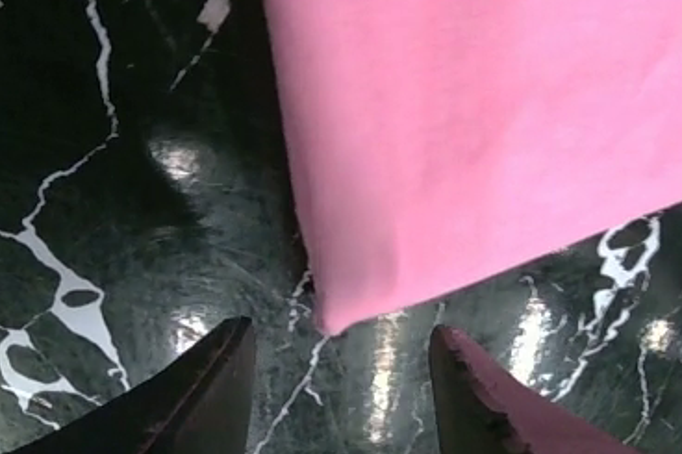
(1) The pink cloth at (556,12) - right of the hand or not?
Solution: Yes
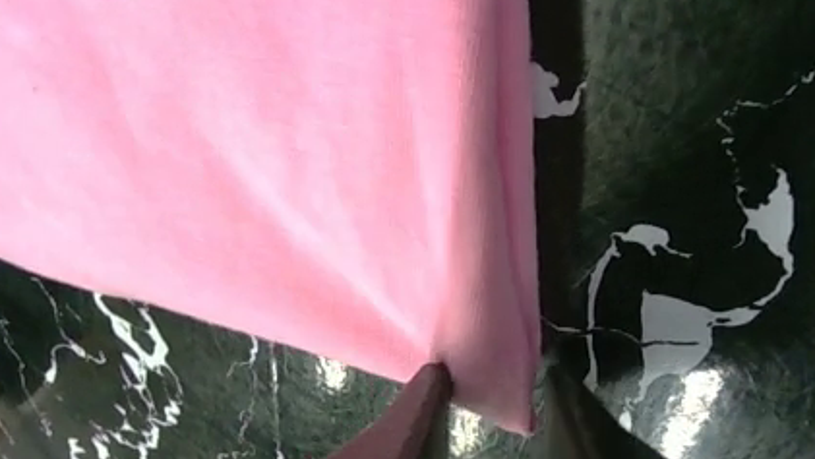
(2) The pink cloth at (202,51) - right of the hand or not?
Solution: No
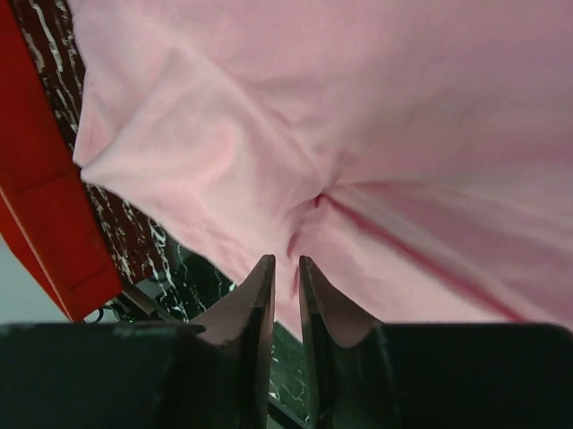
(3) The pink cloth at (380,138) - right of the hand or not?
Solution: Yes
